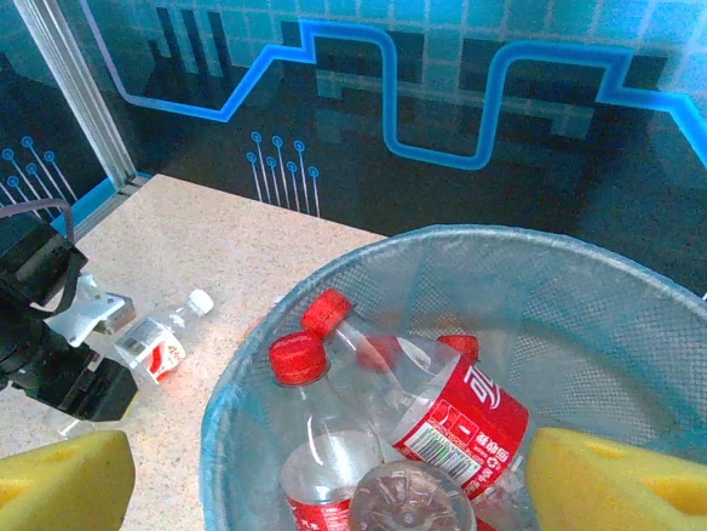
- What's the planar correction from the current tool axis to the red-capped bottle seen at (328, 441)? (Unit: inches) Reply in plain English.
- The sideways and vertical offset from the gripper's axis to the red-capped bottle seen at (328, 441) is 0.1 in right and 4.8 in down.
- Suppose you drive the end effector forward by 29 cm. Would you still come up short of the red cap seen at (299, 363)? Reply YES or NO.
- NO
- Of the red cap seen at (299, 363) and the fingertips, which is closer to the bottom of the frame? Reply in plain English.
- The fingertips are closer to the bottom edge than the red cap seen at (299, 363).
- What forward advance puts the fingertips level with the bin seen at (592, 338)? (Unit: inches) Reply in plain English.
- In the gripper's forward direction, the gap from the tips to the bin seen at (592, 338) measures 7.3 in.
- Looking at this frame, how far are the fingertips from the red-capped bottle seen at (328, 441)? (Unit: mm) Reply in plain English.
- Distance from the claw tips to the red-capped bottle seen at (328, 441) is estimated at 172 mm.
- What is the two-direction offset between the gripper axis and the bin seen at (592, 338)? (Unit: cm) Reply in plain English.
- The sideways and vertical offset from the gripper's axis to the bin seen at (592, 338) is 17.1 cm right and 9.6 cm down.
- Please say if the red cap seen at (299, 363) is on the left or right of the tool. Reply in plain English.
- Relative to the end effector, the red cap seen at (299, 363) falls on the left.
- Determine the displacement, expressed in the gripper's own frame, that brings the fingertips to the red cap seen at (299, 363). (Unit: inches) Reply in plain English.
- Measured from the fingertips in the gripper frame, the red cap seen at (299, 363) lies 0.5 in left, 3.1 in down and 5.3 in forward.
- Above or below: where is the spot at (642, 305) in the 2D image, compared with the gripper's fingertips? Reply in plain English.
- The spot at (642, 305) appears above the gripper's fingertips in the 2D image.
